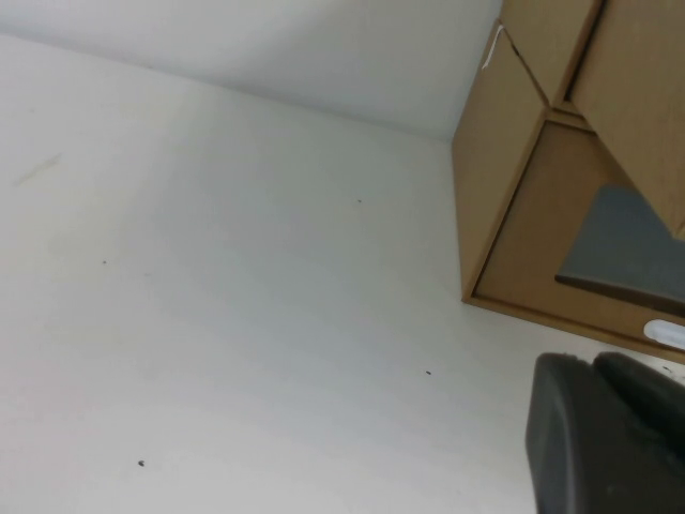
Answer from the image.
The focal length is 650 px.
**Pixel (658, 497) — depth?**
approx. 7.4 cm

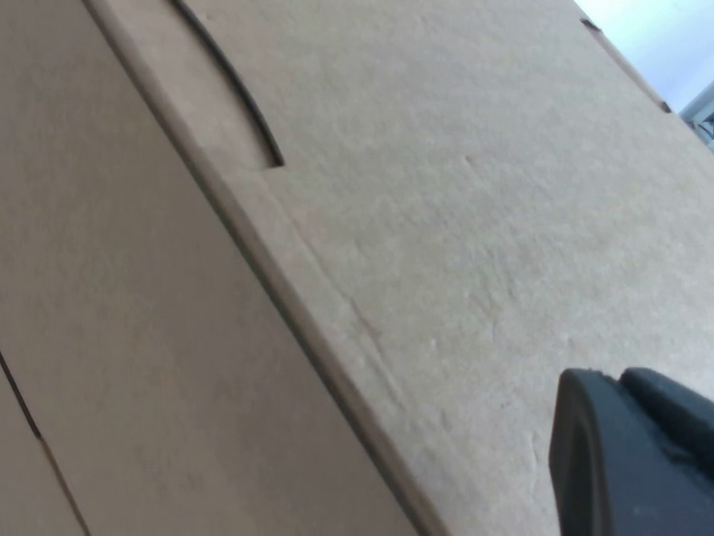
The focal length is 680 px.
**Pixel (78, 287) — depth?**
approx. 18.2 cm

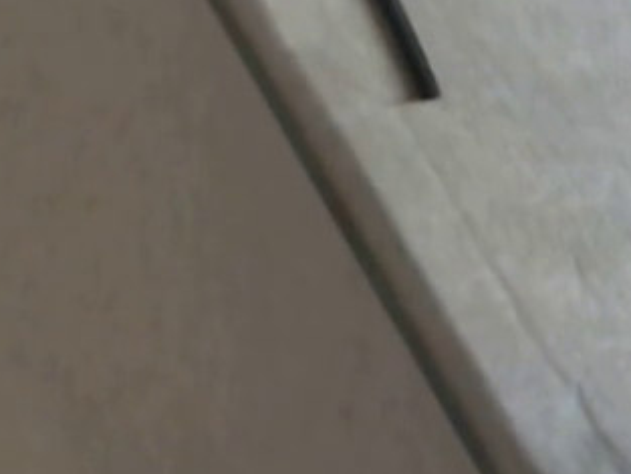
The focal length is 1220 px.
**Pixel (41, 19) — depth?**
approx. 13.7 cm

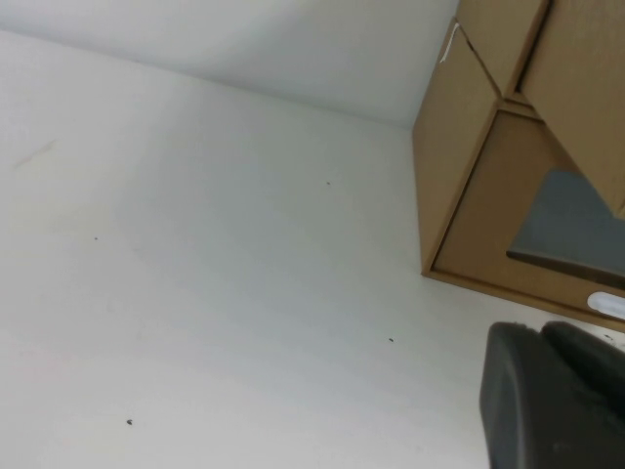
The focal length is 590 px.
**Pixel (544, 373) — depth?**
approx. 9.3 cm

